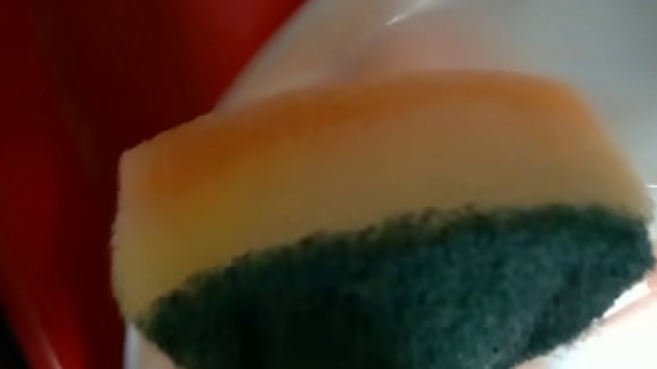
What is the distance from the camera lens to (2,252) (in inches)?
4.43

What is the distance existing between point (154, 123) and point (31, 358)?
51 millimetres

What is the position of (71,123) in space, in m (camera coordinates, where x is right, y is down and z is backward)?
(-0.042, -0.010, -0.106)

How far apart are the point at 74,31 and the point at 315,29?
0.038 meters

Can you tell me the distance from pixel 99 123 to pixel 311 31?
1.51 inches

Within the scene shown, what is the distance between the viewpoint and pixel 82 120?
106mm

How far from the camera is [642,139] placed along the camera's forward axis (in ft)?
0.369

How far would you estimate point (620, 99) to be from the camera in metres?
0.109

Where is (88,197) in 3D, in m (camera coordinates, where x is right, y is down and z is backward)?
(-0.041, 0.002, -0.110)

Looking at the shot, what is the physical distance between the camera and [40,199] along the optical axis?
110 millimetres

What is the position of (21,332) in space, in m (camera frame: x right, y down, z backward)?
(-0.055, 0.027, -0.118)

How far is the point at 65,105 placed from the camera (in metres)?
0.105

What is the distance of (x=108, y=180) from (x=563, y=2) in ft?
0.275

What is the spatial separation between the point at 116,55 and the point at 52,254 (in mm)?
37

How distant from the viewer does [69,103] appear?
0.345 feet

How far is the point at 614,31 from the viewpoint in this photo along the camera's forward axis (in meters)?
0.105

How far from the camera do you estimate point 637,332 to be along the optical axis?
4.92 inches
